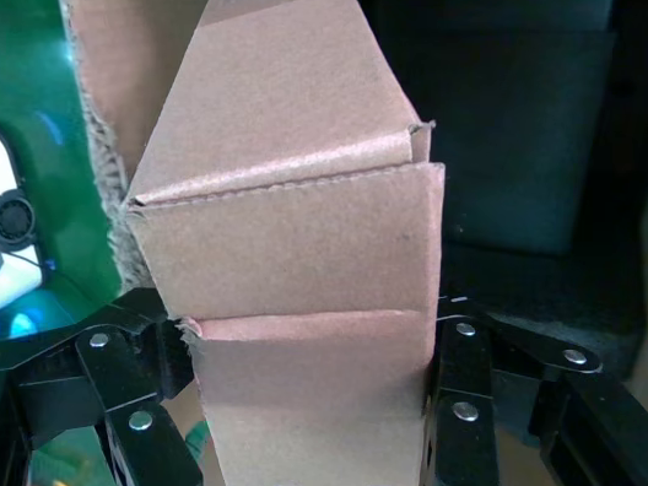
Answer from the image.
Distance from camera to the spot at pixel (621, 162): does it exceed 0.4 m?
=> yes
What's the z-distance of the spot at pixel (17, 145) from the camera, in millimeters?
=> 1714 mm
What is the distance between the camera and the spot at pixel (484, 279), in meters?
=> 0.427 m
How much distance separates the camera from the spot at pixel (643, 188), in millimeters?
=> 505 mm
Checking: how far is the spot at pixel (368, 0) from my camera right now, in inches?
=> 15.9 in
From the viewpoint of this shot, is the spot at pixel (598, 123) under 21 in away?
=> yes
